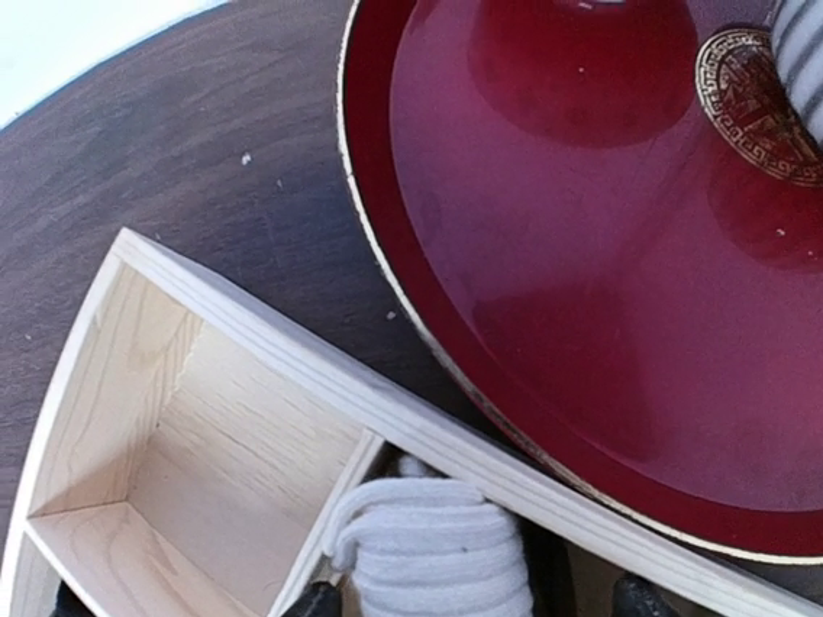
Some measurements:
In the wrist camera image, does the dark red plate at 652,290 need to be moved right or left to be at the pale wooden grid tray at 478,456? Left
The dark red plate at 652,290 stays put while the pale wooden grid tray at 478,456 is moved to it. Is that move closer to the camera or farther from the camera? Farther
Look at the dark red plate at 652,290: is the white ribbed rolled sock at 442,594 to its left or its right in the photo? Left
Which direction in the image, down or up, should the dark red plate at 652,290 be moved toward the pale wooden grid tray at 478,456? Down
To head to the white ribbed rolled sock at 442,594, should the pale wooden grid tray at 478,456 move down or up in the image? Down
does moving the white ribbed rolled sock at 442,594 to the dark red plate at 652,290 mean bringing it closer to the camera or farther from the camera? Farther
